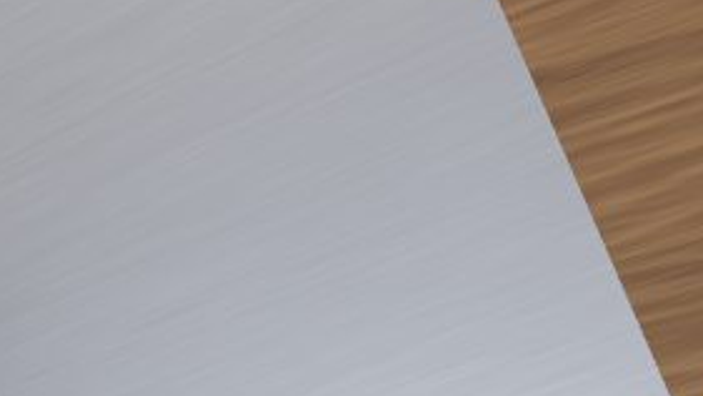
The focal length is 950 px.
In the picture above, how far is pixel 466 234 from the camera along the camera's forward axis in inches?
7.94

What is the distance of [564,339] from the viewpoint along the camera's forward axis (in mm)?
204

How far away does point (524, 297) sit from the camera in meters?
0.203

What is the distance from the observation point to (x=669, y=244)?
0.198 meters

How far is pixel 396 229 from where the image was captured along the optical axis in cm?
20.3

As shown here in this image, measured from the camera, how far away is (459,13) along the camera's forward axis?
19.4cm

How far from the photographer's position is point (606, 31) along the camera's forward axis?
19.2 cm

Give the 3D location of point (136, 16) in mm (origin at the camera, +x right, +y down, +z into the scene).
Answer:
(-46, -39, 201)

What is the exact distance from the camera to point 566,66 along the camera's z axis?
0.635ft

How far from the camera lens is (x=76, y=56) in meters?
0.204
